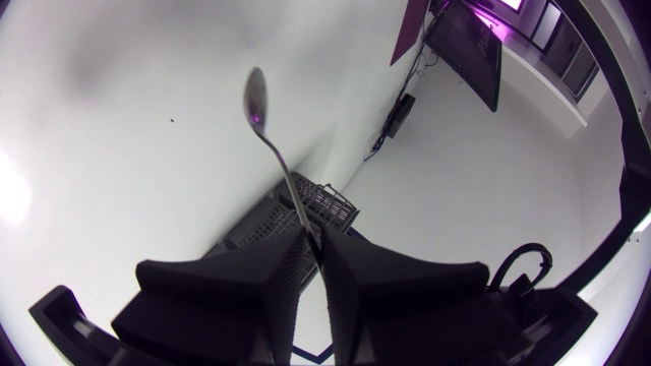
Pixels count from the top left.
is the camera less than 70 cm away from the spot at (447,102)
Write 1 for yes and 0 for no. 0
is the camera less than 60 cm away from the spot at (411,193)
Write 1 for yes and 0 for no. 0
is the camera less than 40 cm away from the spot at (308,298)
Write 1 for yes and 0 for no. 0
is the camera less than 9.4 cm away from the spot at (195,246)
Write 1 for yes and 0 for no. 0
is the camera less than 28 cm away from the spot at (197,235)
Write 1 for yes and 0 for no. 1
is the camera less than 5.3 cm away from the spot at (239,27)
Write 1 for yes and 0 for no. 0
